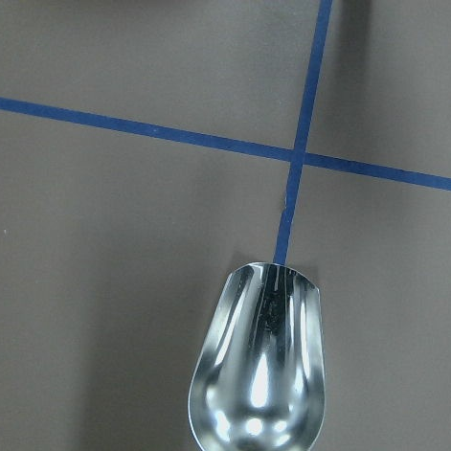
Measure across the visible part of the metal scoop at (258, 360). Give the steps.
Actual size ≈ 9.2 cm
Edge pixels: (198, 360), (323, 360)
Size in pixels = 323 - 198 = 125 px
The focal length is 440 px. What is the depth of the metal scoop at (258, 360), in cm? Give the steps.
Depth = focal length × actual size / size in pixels = 440 × 9.2 / 125 = 32.4 cm
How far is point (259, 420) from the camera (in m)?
0.32
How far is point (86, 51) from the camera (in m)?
0.36
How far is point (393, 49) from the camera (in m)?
0.37
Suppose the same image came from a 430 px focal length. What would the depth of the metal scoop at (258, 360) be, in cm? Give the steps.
Depth = focal length × actual size / size in pixels = 430 × 9.2 / 125 = 31.6 cm
